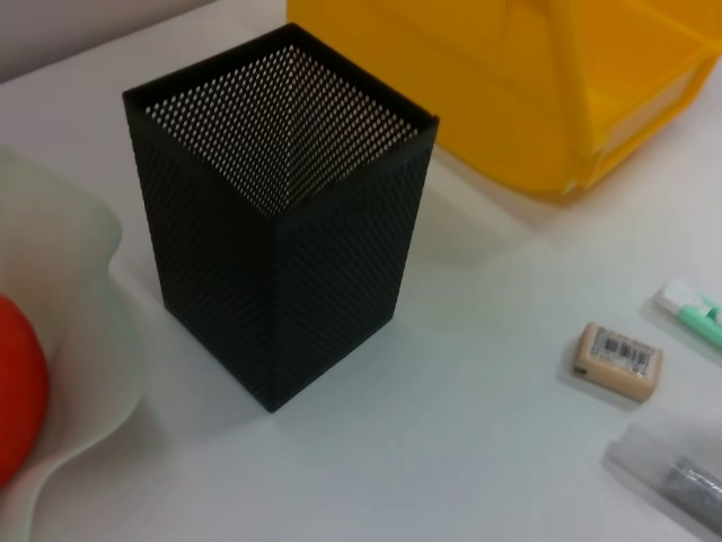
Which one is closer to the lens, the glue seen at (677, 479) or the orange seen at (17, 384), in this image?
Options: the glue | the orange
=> the orange
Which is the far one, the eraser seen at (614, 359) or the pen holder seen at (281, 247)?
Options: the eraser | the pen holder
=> the eraser
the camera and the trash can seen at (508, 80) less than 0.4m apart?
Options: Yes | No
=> Yes
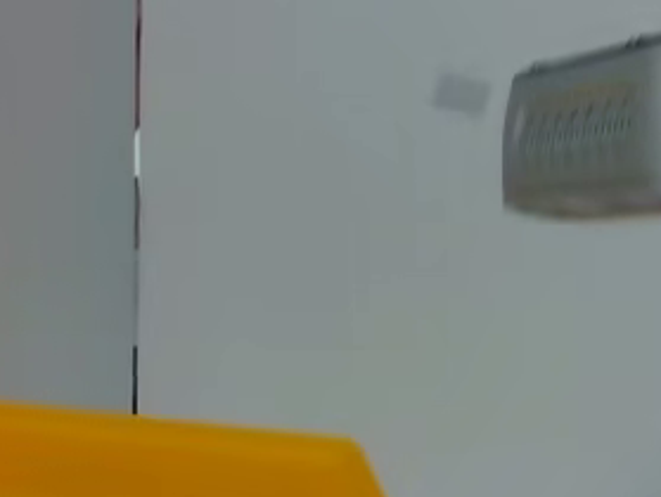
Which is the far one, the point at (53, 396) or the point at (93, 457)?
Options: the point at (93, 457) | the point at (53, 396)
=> the point at (53, 396)
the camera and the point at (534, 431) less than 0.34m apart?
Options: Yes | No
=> No
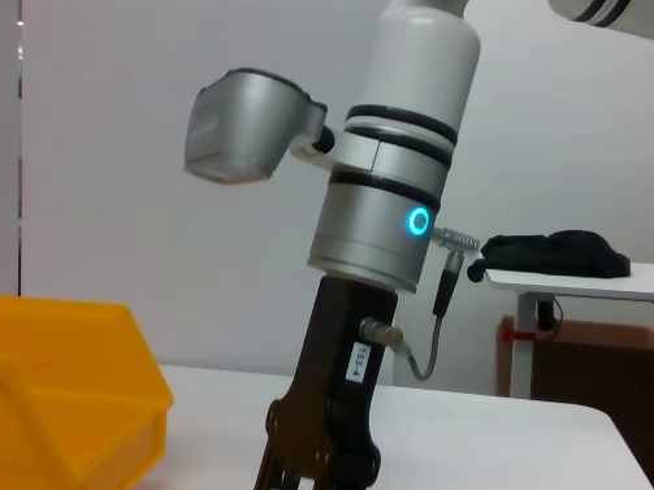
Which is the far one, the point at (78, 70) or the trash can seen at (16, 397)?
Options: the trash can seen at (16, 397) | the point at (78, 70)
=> the point at (78, 70)
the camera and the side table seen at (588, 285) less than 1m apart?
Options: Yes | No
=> No
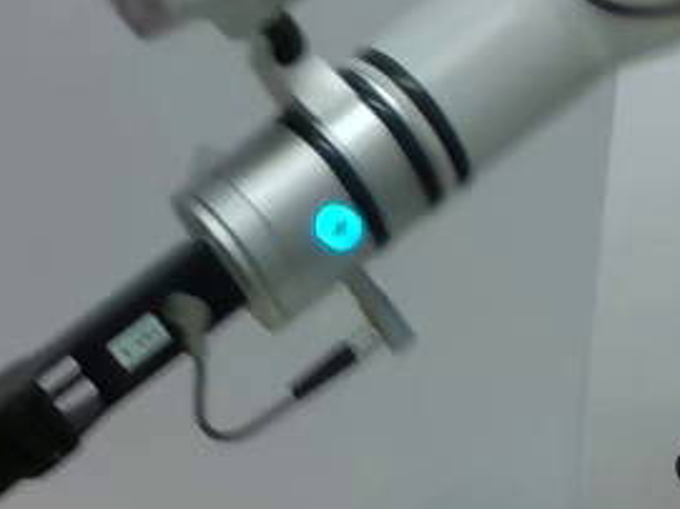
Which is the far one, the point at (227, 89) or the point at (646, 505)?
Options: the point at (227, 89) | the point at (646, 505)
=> the point at (646, 505)
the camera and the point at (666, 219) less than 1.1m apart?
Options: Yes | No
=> No
